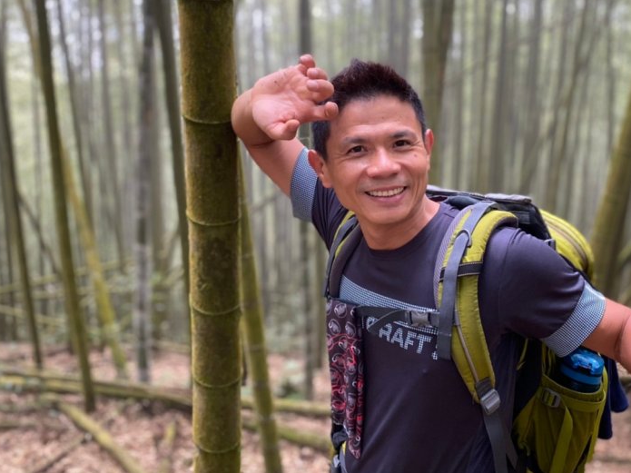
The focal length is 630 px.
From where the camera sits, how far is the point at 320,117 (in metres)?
1.04

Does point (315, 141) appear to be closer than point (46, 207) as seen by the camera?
Yes

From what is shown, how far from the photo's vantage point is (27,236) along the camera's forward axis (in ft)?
39.2

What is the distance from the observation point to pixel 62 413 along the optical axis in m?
3.57

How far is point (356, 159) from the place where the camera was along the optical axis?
1.09 metres

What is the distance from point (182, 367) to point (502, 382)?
186 inches

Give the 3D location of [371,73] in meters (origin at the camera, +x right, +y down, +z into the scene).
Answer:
(0.10, -0.28, 1.07)

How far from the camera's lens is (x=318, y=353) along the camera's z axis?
5.66 metres

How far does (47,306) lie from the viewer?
8.39 meters

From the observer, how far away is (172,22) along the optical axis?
269cm

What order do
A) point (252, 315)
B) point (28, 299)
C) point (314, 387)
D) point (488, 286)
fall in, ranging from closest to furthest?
point (488, 286) → point (252, 315) → point (28, 299) → point (314, 387)

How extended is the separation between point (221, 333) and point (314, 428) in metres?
2.75

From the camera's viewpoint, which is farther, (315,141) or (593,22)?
(593,22)

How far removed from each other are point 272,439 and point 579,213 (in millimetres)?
8652

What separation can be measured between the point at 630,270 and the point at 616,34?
5857 mm

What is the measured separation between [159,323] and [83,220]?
2.43 metres

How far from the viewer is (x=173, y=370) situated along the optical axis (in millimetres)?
5387

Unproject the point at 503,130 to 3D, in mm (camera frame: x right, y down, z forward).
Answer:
(1739, -982, 5652)

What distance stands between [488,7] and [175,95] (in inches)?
161

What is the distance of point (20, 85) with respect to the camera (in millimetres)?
11024

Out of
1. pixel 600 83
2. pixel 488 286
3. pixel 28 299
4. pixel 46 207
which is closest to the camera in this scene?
pixel 488 286

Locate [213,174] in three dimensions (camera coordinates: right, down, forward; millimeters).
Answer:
(-175, -108, 1102)

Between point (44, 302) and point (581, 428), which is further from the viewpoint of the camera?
point (44, 302)
